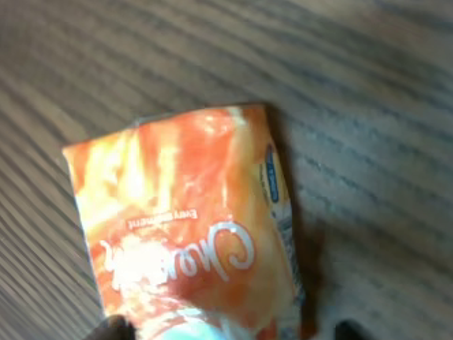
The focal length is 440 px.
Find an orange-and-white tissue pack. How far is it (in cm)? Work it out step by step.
Location: (183, 200)
Opposite edges: (100, 292), (292, 244)
Span in the image = sqrt((292 - 100)**2 + (292 - 244)**2) = 198 px
Actual span ~ 4.9 cm
Depth = focal length * actual span / span in the image = 440 * 4.9 / 198 = 10.9 cm
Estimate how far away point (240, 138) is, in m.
0.10
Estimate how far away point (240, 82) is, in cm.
12.6
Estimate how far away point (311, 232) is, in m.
0.12
